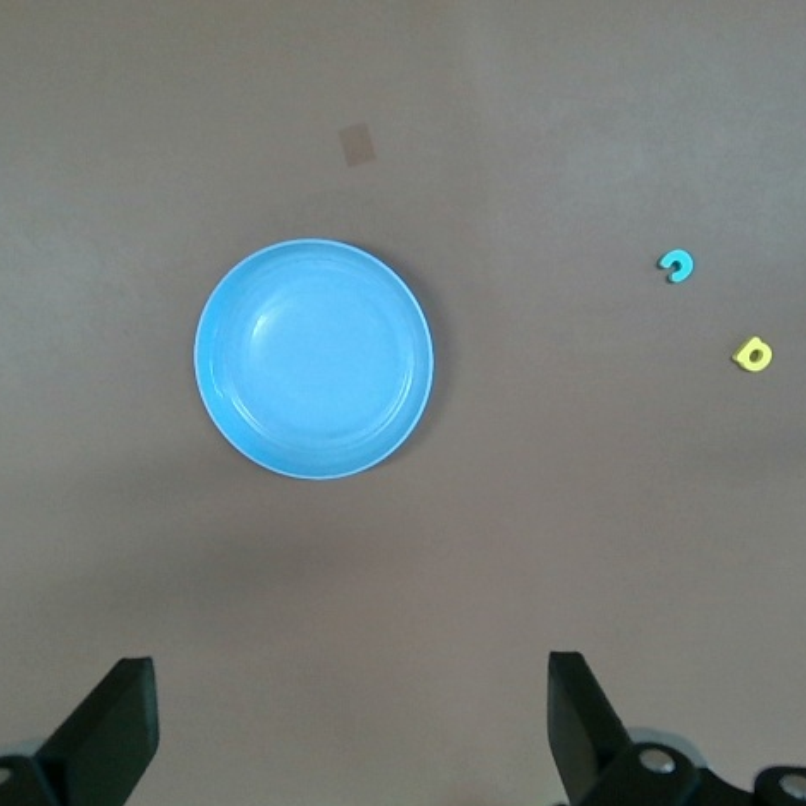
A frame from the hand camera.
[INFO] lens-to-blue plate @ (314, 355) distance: 56.6 cm
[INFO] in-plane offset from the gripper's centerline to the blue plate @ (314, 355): left 6.1 cm, up 8.0 cm
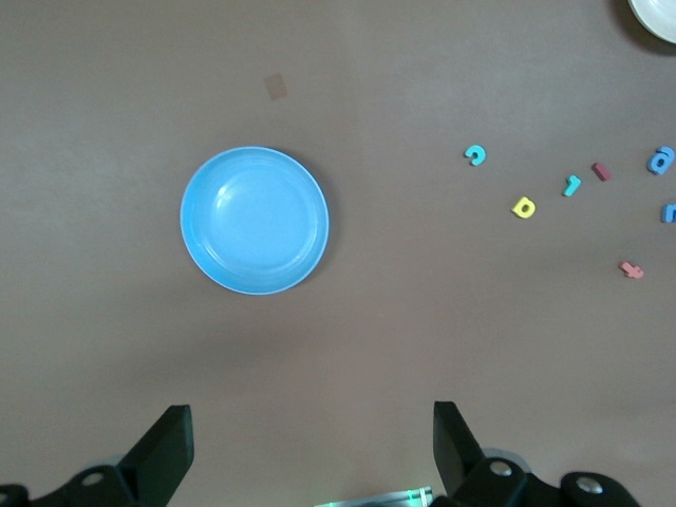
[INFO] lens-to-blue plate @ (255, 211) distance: 56.3 cm
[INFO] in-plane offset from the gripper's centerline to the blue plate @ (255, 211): left 10.9 cm, up 9.0 cm
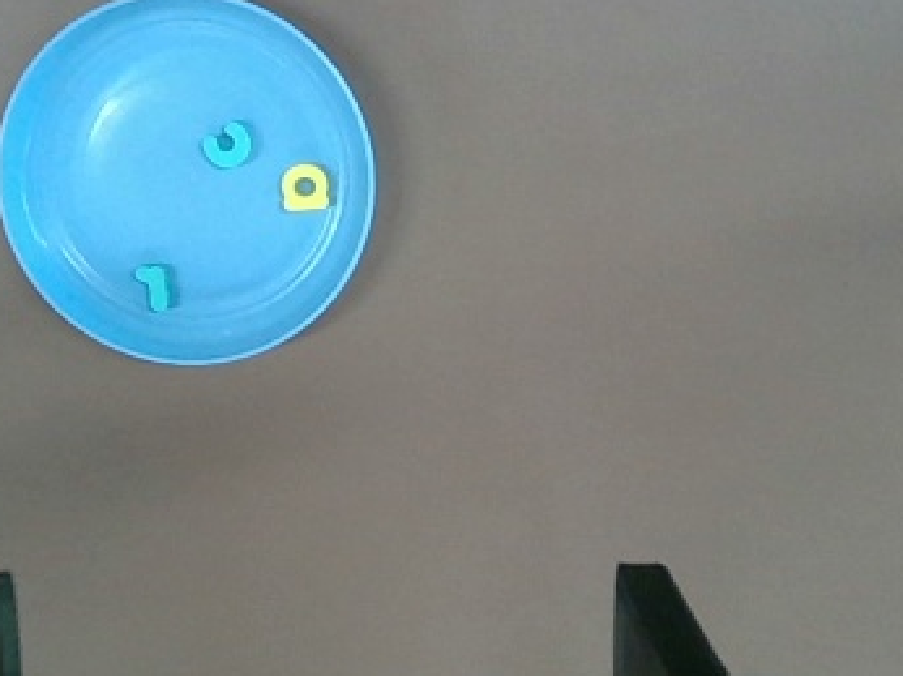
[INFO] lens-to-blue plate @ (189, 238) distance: 55.5 cm
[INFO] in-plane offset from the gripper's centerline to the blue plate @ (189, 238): left 9.8 cm, up 1.2 cm
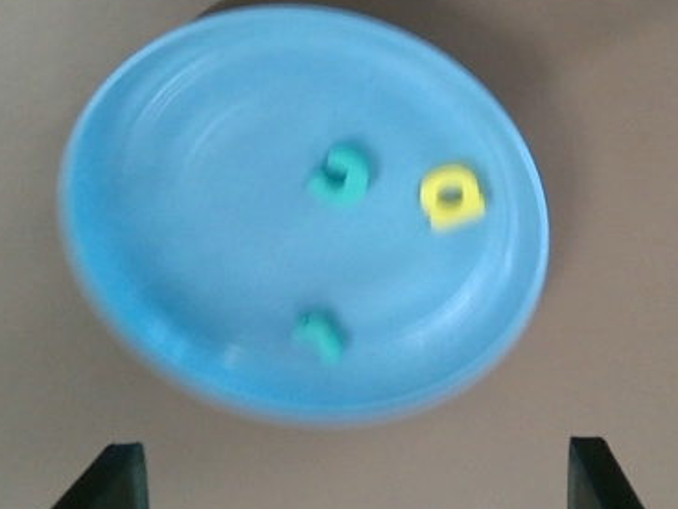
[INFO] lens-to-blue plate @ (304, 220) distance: 31.1 cm
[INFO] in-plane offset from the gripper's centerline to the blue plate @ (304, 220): left 3.4 cm, up 3.5 cm
